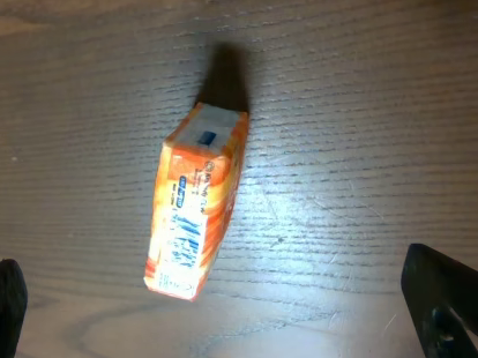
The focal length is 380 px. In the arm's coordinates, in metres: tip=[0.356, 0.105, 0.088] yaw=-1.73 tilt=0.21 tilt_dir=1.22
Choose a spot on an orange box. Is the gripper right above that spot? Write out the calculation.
Orange box: at (199, 173)
Spot straight below the gripper: (233, 185)
Error right in the picture ≈ -0.011 m
Error up in the picture ≈ 0.008 m
Picture right, in the arm's axes = (cos(yaw), sin(yaw)) = (cos(-1.73), sin(-1.73)) = (-0.159, -0.987)
Picture up, in the arm's axes = (-sin(yaw), cos(yaw)) = (0.987, -0.159)
Move = error right × picture right + error up × picture up = -0.011 × (-0.159, -0.987) + 0.008 × (0.987, -0.159) = (0.010, 0.010) m
Target = tip + move = (0.356, 0.105) + (0.010, 0.010) = (0.366, 0.115) m
Length of the move = √(0.010² + 0.010²) = 0.014 m
Lined up (within 0.02 m)? 0.014 < 0.02, so yes
